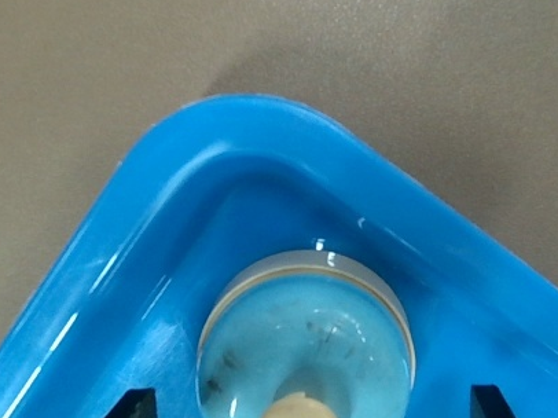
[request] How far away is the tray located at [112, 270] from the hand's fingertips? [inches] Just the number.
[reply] 2.9
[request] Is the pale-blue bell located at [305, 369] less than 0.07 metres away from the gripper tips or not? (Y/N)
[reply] Y
